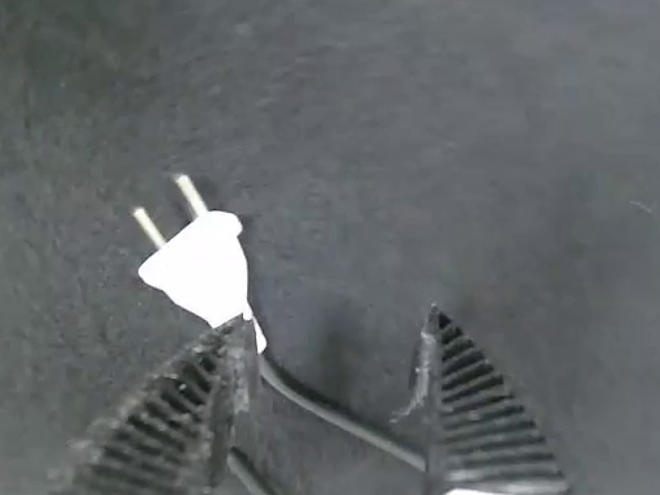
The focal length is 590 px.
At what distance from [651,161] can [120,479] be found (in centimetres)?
14.8

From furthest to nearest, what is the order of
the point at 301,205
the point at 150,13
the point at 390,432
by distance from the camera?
the point at 390,432 > the point at 301,205 > the point at 150,13

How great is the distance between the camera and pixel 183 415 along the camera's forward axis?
0.316ft

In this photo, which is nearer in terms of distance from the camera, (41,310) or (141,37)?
(141,37)

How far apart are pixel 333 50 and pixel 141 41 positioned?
44mm

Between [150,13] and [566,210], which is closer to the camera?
[150,13]

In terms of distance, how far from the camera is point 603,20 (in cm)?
14.4

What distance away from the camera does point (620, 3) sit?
143mm

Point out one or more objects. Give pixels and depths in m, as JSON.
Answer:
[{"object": "white two-prong plug", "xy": [200, 264], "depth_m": 0.157}]

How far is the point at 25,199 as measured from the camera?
0.146 m

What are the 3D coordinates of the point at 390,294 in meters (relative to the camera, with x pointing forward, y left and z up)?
(0.167, -0.017, -0.013)

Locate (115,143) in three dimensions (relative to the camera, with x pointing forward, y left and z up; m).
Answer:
(0.143, 0.052, 0.025)

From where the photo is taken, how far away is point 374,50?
14.1 centimetres

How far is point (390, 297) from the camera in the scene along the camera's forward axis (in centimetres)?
16.7

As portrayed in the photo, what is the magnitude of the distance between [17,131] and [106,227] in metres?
0.030

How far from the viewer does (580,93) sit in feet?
0.493

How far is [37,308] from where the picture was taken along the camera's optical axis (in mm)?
158

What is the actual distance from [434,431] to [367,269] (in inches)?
2.90
